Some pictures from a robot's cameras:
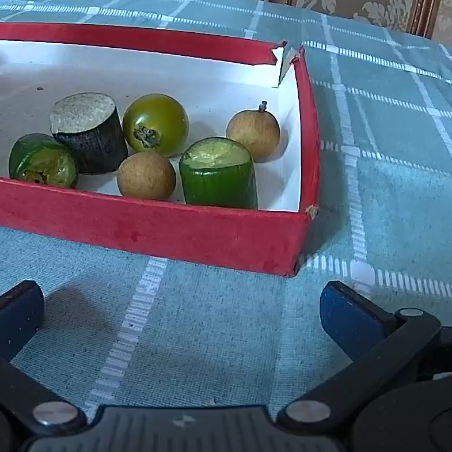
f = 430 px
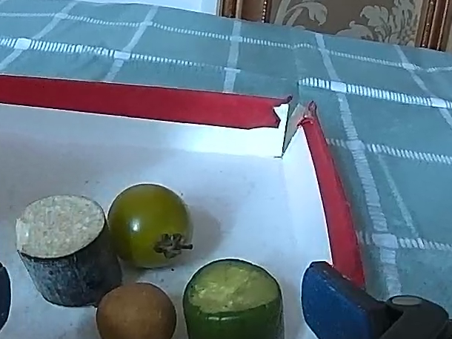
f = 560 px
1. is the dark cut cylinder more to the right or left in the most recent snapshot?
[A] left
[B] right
[A] left
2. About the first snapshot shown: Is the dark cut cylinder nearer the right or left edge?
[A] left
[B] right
[A] left
